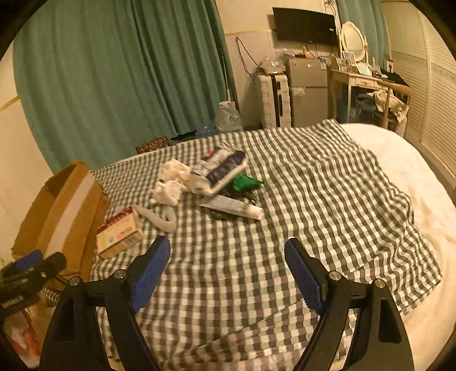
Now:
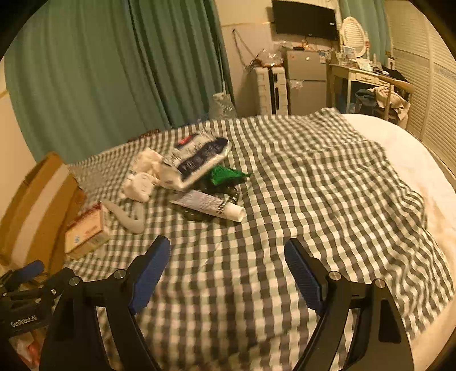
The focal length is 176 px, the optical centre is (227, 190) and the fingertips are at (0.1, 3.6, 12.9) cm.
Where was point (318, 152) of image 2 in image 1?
[319, 162]
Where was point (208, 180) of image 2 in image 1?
[231, 187]
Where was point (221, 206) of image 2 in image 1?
[244, 207]
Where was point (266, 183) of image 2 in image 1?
[278, 188]
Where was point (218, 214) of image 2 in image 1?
[242, 214]
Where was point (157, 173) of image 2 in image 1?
[184, 181]
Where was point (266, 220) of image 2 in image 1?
[279, 217]
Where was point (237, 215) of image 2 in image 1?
[257, 214]
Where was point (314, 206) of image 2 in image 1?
[316, 206]
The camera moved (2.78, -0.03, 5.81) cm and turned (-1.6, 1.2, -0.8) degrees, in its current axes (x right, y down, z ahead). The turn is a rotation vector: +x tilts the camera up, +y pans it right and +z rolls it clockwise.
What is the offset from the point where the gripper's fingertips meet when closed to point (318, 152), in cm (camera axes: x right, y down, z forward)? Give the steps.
In image 1: (319, 162)
Lens distortion: too large to triangulate
Depth ≈ 26.6 cm
Right of the camera ≈ 15.4 cm
Down from the camera ≈ -6.5 cm
From the fingertips = (right, down, depth) - fingertips = (15.4, -6.5, 26.6) - (0.1, 3.6, 12.9) = (15.3, -10.1, 13.7) cm
Between the fingers? no
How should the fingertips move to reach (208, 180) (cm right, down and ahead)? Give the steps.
In image 1: (231, 187)
Lens distortion: small
Corrected for the turn = (231, 187) rotated by (1.6, -1.2, 0.8) degrees = (227, 182)
Disparity in x = 227 - 208 = 19 px
Pixels from centre = 227 - 227 = 0 px
Depth = (focal length * move right - pixels from centre * move ahead) / disparity = (176 * 2.78 - 0 * 5.81) / 19 = (489.28 - 0) / 19 = 489.28 / 19 = 25.8 cm
Right of the camera = (x - centre x) * depth / focal length = (208 - 227) * 25.8 / 176 = -2.8 cm
Down from the camera = (y - centre y) * depth / focal length = (180 - 190) * 25.8 / 176 = -1.5 cm
From the fingertips = (right, down, depth) - fingertips = (-2.8, -1.5, 25.8) - (0.1, 3.6, 12.9) = (-2.9, -5.1, 12.9) cm
Between the fingers? no
